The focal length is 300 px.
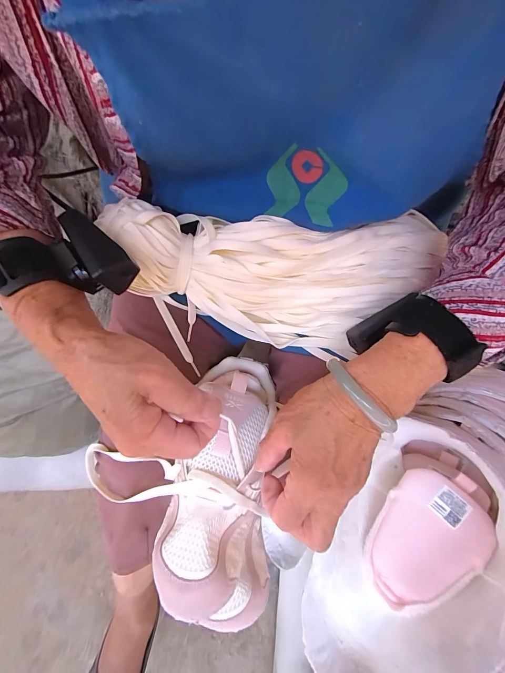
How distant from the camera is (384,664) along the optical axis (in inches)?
8.85

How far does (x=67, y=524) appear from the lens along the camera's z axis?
61.3cm

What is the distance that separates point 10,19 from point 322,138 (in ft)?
0.606

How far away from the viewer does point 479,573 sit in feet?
0.768

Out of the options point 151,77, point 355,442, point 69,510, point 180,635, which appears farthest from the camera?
point 69,510

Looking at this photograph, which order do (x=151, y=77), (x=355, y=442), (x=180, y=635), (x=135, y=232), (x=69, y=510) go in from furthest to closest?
(x=69, y=510)
(x=180, y=635)
(x=135, y=232)
(x=355, y=442)
(x=151, y=77)

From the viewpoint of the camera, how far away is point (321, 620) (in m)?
0.243

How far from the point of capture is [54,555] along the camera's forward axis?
59.8 cm

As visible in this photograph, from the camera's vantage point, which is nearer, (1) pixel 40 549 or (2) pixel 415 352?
(2) pixel 415 352

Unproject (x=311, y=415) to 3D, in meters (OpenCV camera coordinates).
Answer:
(0.041, 0.055, 0.209)

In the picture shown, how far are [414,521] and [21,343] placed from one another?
1.932 feet

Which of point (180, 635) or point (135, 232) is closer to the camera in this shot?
point (135, 232)

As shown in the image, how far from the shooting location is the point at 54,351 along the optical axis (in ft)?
0.620

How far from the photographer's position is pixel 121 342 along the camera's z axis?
0.194m

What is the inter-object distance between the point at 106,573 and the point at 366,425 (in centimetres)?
66.2

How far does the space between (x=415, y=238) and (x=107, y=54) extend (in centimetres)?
25.8

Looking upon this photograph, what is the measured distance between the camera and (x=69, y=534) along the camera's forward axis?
60.7 centimetres

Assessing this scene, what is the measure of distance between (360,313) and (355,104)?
0.158 m

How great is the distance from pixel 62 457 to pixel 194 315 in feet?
1.715

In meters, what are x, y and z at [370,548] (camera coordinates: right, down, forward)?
(0.101, 0.182, 0.258)

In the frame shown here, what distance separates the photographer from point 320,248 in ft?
0.841

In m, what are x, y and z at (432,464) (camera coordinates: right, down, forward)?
(0.186, 0.132, 0.312)

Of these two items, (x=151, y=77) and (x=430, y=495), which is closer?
(x=151, y=77)
